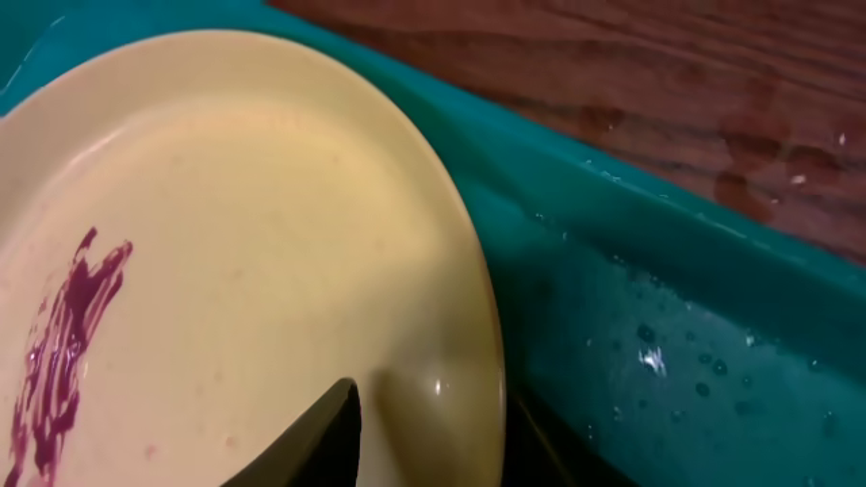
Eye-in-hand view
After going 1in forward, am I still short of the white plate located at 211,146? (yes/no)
yes
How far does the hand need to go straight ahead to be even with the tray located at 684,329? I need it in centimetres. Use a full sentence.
Projected onto the approach axis, the distance from the fingertips to the tray located at 684,329 comes to 0.7cm.
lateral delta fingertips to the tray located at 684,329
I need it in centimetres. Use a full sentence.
The lateral shift required before the jaws line up with the tray located at 684,329 is 5.6cm right.
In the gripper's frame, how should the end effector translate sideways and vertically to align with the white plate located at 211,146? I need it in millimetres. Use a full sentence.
In the gripper frame, pointing the fingers straight at the white plate located at 211,146 calls for a shift of 67mm left and 42mm up.
